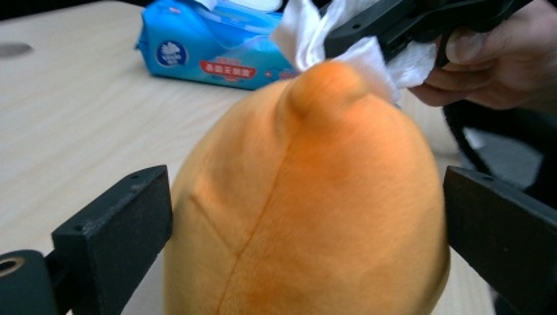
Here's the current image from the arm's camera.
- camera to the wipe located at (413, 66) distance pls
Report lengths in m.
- The wipe located at (413, 66) sits 0.115 m from the camera.
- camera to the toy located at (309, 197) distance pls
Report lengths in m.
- The toy located at (309, 197) sits 0.071 m from the camera.
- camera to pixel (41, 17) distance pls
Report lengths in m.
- Pixel (41, 17) sits 0.422 m from the camera.
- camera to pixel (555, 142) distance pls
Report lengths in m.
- Pixel (555, 142) sits 0.273 m from the camera.
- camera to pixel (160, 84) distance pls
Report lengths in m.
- Pixel (160, 84) sits 0.316 m from the camera.
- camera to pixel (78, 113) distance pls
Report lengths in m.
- Pixel (78, 113) sits 0.260 m from the camera.
